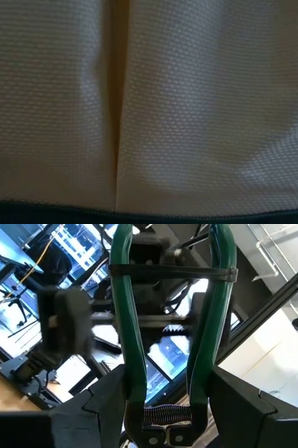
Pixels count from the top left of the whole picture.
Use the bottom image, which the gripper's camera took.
Is the surface at <31, 267> more remote from the camera than the surface at <20, 308>? Return a boolean.
false
Compare the depth of the surface at <72, 235> and the shears at <124, 305>; which is closer to the camera?
shears at <124, 305>
Let me check the distance from the shears at <124, 305> to the surface at <20, 308>. I need it in mm. Just the number.
3147
